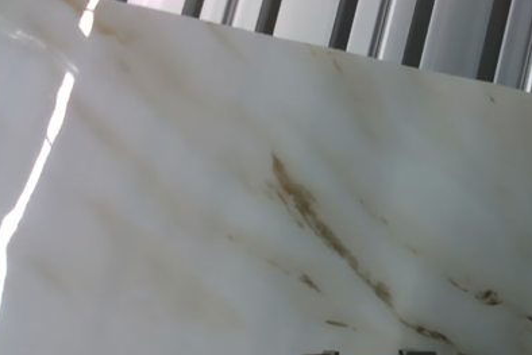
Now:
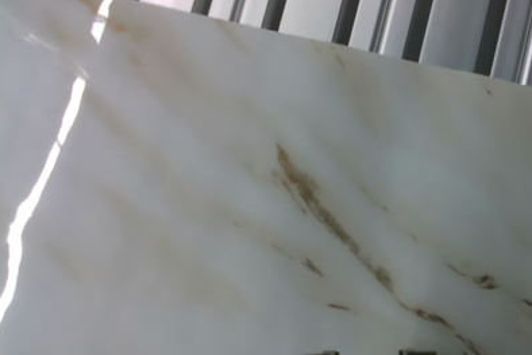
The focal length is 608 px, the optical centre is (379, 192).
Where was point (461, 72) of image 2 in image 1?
[463, 78]
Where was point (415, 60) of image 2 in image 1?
[415, 65]
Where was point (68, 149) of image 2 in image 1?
[54, 156]
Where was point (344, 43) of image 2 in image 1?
[342, 48]
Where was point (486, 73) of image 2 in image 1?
[490, 80]
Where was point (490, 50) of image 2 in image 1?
[493, 56]
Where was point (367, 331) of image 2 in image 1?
[366, 348]
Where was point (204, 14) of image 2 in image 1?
[195, 16]
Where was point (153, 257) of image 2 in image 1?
[143, 271]
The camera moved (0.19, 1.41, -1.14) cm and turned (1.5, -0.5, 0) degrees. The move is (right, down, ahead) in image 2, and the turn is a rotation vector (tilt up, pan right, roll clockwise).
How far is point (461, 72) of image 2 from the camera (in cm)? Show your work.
In image 1: (463, 78)
Lens distortion: small
Corrected for the turn = (463, 78) rotated by (-1.5, 0.5, 0) degrees = (468, 94)
Parallax in y = 94 - 72 = 22 px
Pixels from centre = 94 - 192 = -98 px
Depth = (focal length * move down - pixels from centre * move ahead) / parallax = (608 * 1.41 - (-98) * (-1.14)) / 22 = (857.28 - 111.72) / 22 = 745.56 / 22 = 33.9 cm
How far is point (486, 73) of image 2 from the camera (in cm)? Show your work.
In image 1: (490, 80)
Lens distortion: small
Corrected for the turn = (490, 80) rotated by (-1.5, 0.5, 0) degrees = (495, 96)
Parallax in y = 96 - 73 = 23 px
Pixels from centre = 96 - 192 = -96 px
Depth = (focal length * move down - pixels from centre * move ahead) / parallax = (608 * 1.41 - (-96) * (-1.14)) / 23 = (857.28 - 109.44) / 23 = 747.84 / 23 = 32.5 cm
